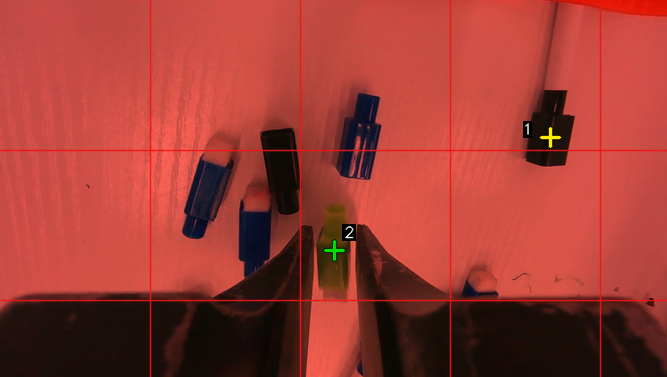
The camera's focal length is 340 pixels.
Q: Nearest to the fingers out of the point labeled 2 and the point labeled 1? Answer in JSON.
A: {"answer": "point labeled 2"}
